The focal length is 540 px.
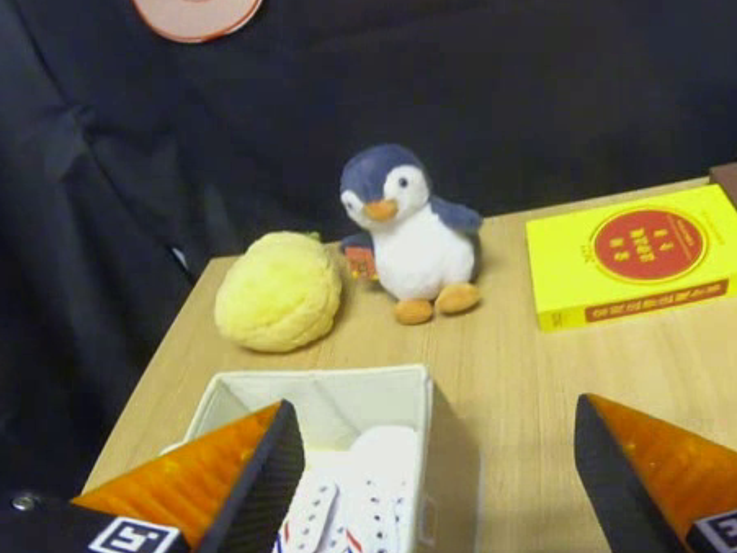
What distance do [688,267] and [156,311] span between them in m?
1.01

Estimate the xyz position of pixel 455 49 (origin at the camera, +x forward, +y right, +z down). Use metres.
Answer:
(0.685, 0.118, -0.364)

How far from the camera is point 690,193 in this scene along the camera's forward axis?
0.59 meters

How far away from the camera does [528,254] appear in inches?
24.28

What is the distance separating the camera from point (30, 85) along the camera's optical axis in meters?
0.84

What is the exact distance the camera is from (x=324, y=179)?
926mm

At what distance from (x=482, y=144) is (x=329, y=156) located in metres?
0.26

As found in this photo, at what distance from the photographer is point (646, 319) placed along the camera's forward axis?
51.7 centimetres

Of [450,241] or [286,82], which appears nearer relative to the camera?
[450,241]

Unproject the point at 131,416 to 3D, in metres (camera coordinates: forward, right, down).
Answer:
(0.632, -0.308, 0.217)

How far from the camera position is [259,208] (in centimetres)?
102.9

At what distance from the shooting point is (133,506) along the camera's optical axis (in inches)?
3.87

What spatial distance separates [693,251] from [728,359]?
0.501ft

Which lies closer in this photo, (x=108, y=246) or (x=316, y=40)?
(x=316, y=40)

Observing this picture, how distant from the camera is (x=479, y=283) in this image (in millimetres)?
654

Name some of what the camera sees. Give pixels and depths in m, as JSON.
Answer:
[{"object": "fluffy yellow round plush ball", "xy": [276, 292], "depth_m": 0.611}, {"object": "red round emblem", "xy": [647, 254], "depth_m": 0.542}, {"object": "small grey-and-white plush penguin", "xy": [414, 236], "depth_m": 0.594}]

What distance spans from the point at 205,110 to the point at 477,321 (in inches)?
24.98

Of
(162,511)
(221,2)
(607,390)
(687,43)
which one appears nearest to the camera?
(162,511)
